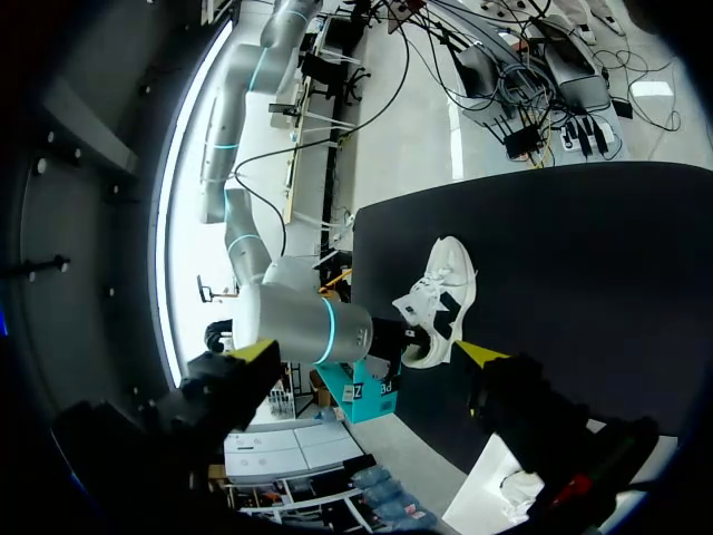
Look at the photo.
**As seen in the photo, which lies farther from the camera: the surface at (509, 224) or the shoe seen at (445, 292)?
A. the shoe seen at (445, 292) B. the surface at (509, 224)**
A.

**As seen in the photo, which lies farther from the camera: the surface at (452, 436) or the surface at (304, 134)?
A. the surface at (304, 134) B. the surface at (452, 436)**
A.

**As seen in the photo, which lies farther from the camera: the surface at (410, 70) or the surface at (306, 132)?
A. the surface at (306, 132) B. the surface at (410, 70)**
A.

